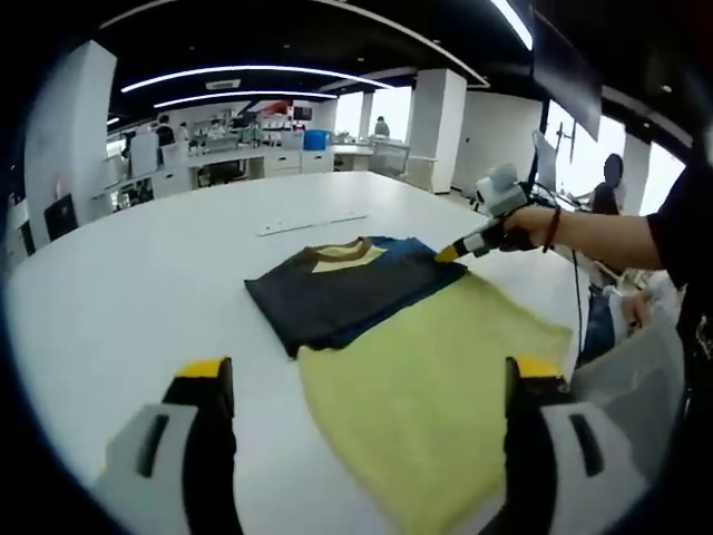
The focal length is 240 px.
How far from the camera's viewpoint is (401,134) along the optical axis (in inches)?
202.77

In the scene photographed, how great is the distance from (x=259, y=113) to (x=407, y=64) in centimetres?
380.9

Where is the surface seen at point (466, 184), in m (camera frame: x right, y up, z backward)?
(2.324, 1.815, -4.920)

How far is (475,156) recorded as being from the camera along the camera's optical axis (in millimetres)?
4547

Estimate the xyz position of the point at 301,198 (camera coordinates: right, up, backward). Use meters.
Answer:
(-0.205, 0.200, -0.705)

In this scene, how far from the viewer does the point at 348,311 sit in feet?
0.955

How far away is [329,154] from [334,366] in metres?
2.590

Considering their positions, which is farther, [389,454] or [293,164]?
[293,164]

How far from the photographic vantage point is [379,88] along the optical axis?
524.0cm

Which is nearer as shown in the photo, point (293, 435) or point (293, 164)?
point (293, 435)

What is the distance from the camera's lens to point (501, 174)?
0.293 metres

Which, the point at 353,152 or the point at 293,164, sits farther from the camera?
the point at 353,152

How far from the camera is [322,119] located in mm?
6237

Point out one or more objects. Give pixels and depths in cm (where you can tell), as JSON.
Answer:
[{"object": "bench", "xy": [146, 278]}, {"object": "yellow template", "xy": [435, 390], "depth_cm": 20.9}]

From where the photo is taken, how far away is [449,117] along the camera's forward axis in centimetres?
376.4

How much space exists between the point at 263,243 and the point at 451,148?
4784 mm

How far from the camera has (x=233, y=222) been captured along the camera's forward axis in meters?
0.513

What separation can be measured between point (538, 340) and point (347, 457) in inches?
11.99
